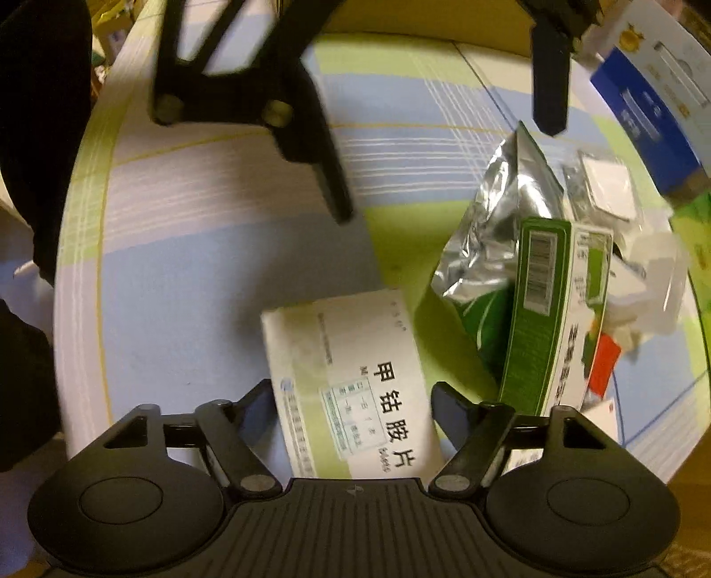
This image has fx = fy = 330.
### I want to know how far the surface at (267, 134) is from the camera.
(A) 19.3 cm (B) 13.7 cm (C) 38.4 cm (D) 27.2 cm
A

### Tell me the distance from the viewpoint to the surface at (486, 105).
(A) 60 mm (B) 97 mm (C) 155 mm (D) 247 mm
D

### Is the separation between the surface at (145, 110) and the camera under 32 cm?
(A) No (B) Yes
B

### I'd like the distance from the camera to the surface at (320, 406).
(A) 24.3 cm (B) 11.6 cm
B

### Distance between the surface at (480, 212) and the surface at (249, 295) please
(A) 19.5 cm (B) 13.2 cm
B

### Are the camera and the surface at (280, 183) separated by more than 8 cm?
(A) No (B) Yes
B

